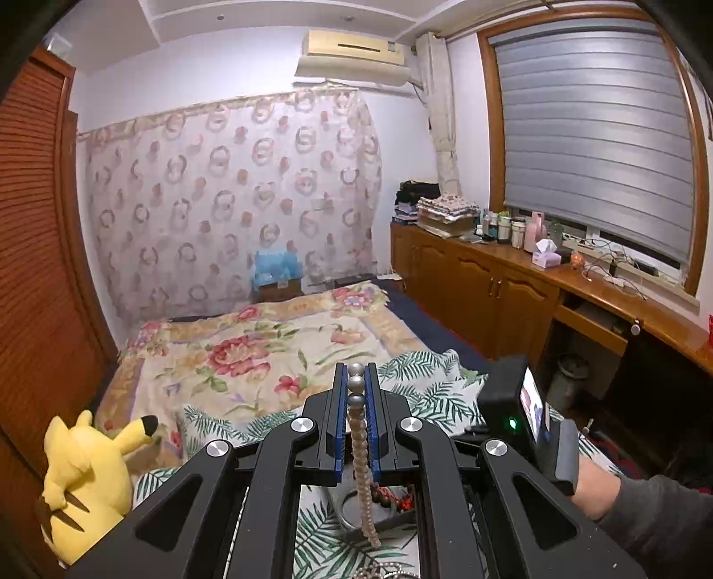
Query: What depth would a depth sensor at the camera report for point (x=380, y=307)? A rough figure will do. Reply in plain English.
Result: Point (x=380, y=307) is at a depth of 1.4 metres.
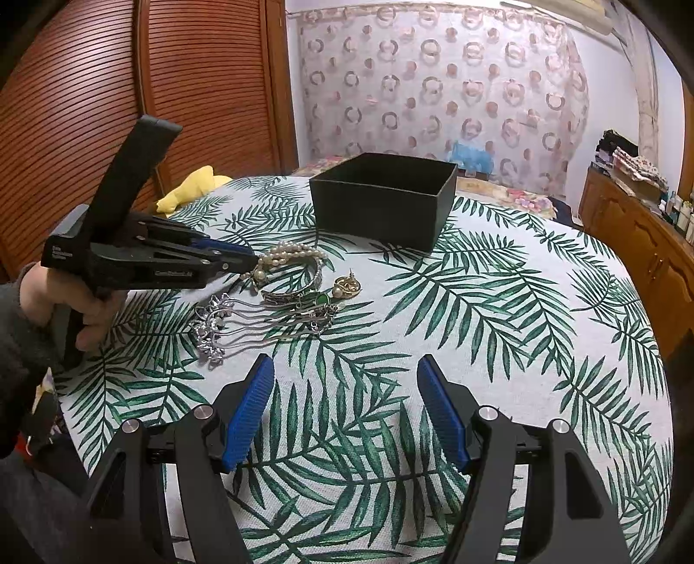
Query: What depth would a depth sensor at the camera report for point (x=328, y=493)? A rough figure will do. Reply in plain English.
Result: Point (x=328, y=493) is at a depth of 0.1 metres.
